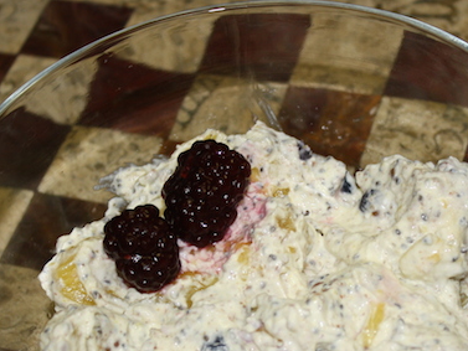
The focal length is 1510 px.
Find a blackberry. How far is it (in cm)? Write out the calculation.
Pixel: (205, 191)
Edges: (188, 241), (222, 143)
Size in the image = √((222 - 188)² + (241 - 143)²) = 104 px
Physical size ≈ 2.7 cm
Depth = focal length × physical size / size in the image = 1510 × 2.7 / 104 = 39.2 cm
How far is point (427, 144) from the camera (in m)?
0.444
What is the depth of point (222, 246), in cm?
40.4
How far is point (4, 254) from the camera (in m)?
0.413
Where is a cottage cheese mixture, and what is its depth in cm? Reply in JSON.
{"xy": [278, 305], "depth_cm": 37.9}
